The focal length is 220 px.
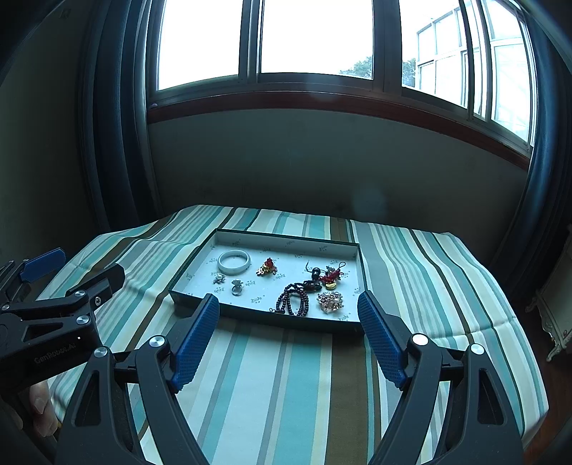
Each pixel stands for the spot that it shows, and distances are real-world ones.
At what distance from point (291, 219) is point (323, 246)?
176 millimetres

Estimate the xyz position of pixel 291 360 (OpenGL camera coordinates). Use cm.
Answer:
(0.5, -16.7, -27.1)

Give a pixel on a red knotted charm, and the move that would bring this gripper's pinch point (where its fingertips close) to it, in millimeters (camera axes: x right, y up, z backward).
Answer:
[329,277], offset (75, -34, -267)

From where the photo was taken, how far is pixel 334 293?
1.212 feet

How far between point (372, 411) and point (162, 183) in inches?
44.97

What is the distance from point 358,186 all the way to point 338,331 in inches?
26.13

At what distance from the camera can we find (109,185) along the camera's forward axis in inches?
26.68

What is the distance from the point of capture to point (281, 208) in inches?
36.42

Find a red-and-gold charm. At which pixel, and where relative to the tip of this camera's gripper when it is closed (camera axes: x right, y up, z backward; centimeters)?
(267, 268), offset (-4.1, -1.8, -29.0)

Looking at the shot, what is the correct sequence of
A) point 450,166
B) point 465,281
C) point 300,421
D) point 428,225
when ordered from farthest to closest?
point 428,225, point 450,166, point 465,281, point 300,421

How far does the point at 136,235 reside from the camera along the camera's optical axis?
562mm

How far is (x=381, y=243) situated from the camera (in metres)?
0.55

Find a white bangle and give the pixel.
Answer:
[233,261]

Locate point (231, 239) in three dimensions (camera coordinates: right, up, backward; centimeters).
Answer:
(-13.2, 0.1, -49.5)

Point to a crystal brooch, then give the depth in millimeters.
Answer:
(331, 299), 351 millimeters

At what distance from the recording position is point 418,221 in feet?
2.83

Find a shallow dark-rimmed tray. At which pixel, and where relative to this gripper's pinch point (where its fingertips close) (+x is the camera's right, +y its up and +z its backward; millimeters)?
(265, 317), offset (-35, -77, -178)

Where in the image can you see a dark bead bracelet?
[294, 300]

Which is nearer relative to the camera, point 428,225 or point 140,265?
point 140,265

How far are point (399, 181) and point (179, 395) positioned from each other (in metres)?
0.94

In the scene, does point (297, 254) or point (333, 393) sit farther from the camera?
point (297, 254)

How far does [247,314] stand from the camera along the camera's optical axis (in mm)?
311

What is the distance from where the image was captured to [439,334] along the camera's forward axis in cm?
28.4
